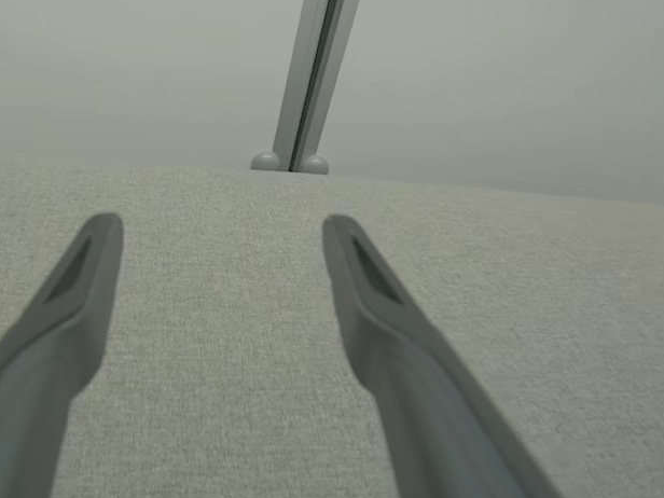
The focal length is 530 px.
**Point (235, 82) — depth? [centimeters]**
64.1 cm

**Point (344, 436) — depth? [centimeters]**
23.6 cm

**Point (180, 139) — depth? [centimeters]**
66.9 cm

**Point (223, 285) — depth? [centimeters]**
29.1 cm

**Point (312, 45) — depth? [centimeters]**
64.1 cm

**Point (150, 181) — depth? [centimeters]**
37.5 cm

